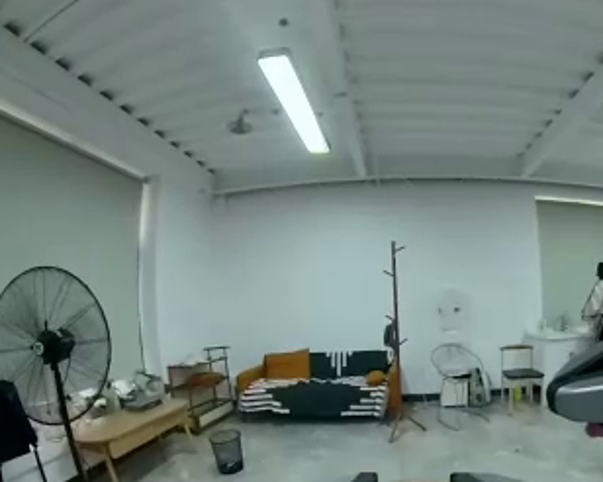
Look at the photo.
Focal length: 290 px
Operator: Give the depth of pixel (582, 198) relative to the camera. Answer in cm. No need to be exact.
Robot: Looks like 284 centimetres.
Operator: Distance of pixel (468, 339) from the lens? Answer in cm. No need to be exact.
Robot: The camera is 284 centimetres from pixel (468, 339).
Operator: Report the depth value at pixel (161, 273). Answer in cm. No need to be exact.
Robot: Approximately 309 centimetres.
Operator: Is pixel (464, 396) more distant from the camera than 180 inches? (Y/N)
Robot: N.
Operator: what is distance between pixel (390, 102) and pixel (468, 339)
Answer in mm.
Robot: roughly 2593 millimetres
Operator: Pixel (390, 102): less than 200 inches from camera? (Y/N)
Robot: Y.
